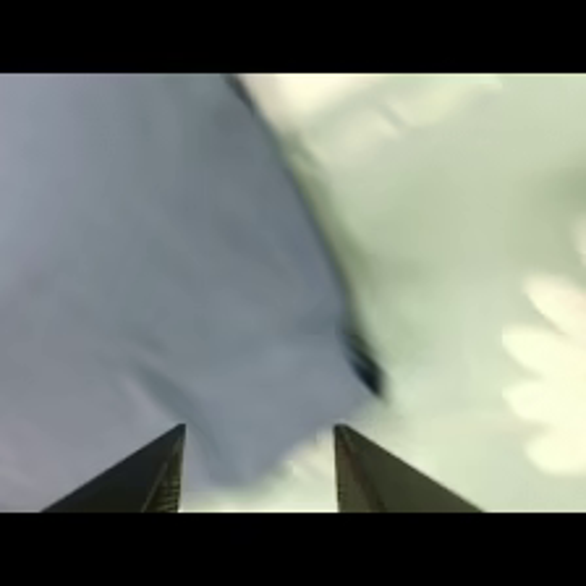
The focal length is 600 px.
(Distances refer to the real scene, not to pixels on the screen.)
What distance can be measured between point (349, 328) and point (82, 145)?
17.4 centimetres

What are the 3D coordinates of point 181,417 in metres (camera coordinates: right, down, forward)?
(-0.040, 0.051, 0.332)

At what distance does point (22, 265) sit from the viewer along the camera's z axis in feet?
1.244

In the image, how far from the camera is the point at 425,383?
0.229m

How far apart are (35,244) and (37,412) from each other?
0.129 m

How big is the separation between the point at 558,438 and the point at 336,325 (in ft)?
0.293

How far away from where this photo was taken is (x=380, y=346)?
23.5 centimetres

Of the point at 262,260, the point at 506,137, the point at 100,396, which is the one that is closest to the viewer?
the point at 506,137

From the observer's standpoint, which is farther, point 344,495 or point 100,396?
point 100,396

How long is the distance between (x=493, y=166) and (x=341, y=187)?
56 millimetres

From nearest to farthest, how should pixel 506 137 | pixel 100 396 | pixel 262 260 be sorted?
pixel 506 137 < pixel 262 260 < pixel 100 396

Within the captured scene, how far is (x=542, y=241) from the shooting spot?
185mm

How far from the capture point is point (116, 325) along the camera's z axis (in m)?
0.341

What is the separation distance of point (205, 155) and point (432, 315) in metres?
0.120

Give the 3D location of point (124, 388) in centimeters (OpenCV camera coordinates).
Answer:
(-7.7, 3.7, 35.5)

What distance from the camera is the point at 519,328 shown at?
19.9cm

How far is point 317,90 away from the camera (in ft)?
0.718

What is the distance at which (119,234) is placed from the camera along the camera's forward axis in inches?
12.39

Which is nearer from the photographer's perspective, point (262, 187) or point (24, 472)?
point (262, 187)

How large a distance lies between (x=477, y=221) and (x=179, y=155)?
0.455 ft

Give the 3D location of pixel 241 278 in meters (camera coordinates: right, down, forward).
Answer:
(-0.006, -0.021, 0.269)

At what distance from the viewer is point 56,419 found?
41.7cm
